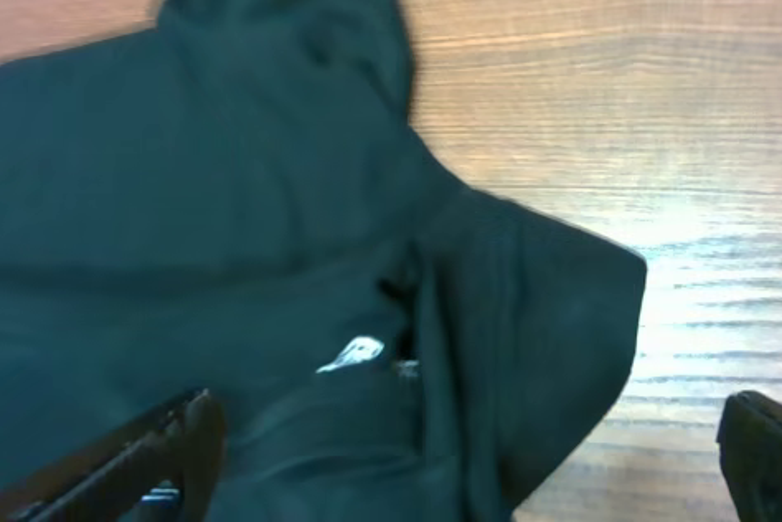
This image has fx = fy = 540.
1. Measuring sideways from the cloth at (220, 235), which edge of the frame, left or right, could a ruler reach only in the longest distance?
Right
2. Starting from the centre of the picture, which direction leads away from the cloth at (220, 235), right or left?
Right
